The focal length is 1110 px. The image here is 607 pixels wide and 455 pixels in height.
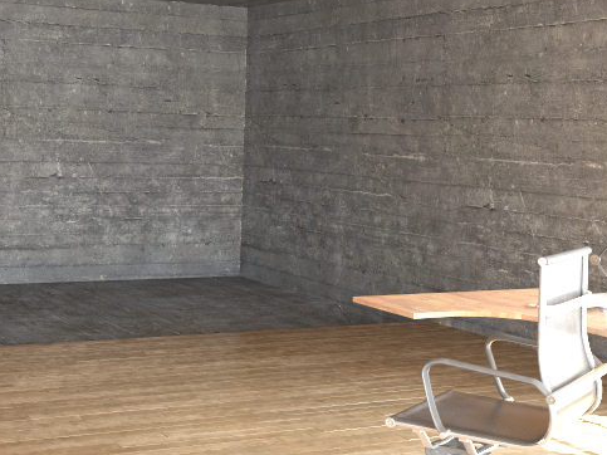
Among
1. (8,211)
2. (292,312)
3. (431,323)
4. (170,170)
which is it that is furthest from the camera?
(170,170)

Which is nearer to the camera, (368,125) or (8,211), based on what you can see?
(368,125)

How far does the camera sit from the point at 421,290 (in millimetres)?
8366

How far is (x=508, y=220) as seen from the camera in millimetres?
7529

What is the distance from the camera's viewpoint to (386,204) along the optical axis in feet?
28.6

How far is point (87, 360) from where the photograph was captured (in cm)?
639

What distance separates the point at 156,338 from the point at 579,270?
3.97 meters

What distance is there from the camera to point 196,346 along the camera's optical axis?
6.94m

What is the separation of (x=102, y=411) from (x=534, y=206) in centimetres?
331

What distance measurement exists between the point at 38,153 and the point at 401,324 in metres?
3.68

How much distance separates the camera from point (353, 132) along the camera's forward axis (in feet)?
29.8

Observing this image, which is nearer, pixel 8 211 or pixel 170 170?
pixel 8 211

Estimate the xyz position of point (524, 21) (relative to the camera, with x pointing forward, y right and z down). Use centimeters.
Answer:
(732, 145, -135)

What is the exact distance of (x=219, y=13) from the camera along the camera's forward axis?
1046 centimetres

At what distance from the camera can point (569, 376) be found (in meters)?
3.48

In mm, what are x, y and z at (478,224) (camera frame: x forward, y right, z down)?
(7793, 1187, -33)

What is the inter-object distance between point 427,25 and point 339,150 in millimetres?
1493

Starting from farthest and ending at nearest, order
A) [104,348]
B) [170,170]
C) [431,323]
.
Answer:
[170,170], [431,323], [104,348]

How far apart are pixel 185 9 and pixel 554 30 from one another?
4246 millimetres

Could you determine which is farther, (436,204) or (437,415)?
(436,204)

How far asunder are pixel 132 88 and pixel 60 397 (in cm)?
505

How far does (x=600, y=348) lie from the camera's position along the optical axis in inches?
271

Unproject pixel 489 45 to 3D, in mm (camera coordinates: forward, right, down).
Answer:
(7620, 1267, -1241)
